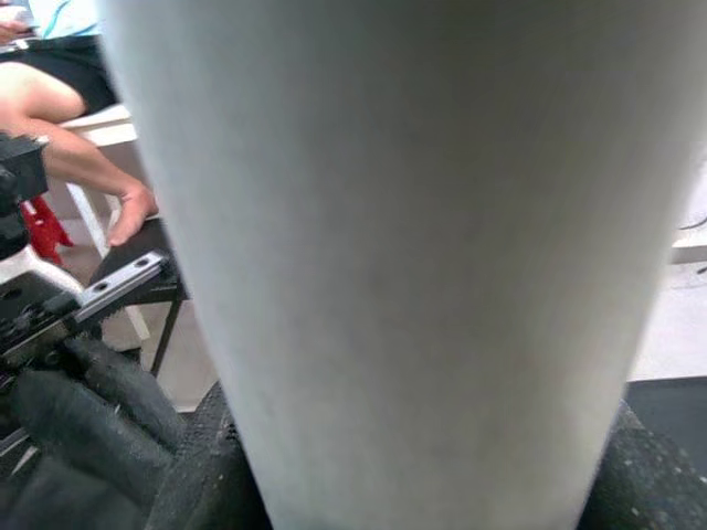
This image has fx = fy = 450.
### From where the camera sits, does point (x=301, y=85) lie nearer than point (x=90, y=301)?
Yes

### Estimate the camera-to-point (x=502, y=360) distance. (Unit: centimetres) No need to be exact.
5cm

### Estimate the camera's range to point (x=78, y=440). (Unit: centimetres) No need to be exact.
14cm

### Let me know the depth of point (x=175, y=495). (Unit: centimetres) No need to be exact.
6cm

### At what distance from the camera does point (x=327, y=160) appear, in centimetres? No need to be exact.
5cm

